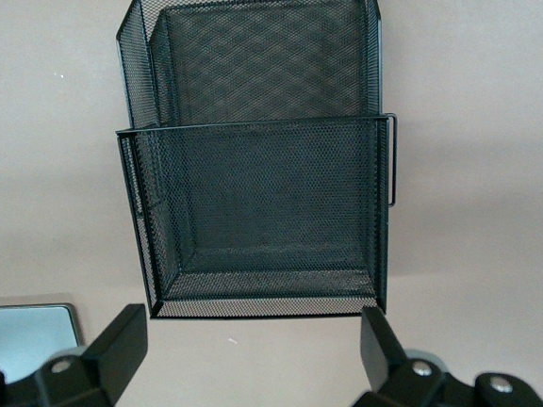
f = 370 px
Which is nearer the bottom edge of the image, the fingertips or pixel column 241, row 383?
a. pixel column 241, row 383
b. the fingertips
a.
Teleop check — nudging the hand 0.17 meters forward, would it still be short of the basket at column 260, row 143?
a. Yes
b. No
a.
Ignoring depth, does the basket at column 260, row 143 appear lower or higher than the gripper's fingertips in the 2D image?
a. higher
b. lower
a.
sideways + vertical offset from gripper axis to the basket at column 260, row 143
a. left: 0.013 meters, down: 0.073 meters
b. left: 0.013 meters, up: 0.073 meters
b.
